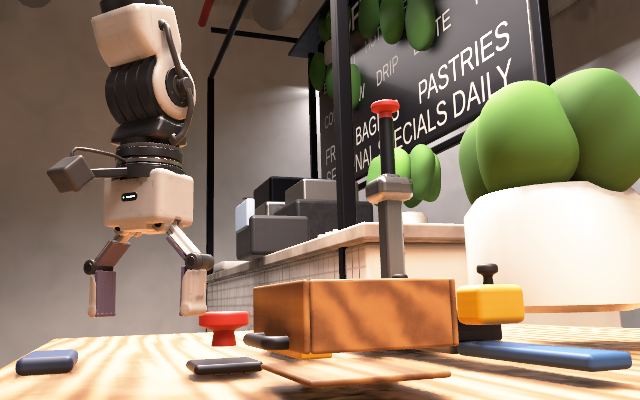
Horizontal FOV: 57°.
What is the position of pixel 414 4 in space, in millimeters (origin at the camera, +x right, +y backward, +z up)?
(486, -3034, 1006)

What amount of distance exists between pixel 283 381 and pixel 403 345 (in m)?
0.175

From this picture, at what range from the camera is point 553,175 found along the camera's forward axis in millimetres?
789

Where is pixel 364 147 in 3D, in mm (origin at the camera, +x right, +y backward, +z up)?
(285, -3774, 336)

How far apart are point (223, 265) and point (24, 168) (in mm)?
2129

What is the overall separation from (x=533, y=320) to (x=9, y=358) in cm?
398.9

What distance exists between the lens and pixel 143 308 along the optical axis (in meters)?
4.733

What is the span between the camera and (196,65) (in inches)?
206.00

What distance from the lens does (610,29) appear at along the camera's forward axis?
5551mm

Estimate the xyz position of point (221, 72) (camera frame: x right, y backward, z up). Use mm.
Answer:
(-886, -5300, 1146)

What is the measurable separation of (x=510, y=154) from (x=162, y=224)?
492mm

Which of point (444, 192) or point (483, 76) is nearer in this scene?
point (483, 76)

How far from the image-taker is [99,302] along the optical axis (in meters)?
0.563

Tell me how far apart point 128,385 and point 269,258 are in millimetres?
1993

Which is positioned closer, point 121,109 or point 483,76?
point 121,109

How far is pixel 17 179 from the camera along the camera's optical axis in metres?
4.587

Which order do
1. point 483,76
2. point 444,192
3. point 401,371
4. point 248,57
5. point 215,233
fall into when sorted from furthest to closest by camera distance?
point 444,192 > point 248,57 > point 215,233 > point 483,76 > point 401,371

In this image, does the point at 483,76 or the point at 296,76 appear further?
the point at 296,76

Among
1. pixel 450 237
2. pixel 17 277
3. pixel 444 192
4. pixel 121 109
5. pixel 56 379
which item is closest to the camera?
pixel 121 109

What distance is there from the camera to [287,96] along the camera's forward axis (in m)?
5.475

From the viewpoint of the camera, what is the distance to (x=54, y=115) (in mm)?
4760

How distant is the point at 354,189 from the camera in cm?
184.1

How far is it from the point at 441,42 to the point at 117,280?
3.181 meters
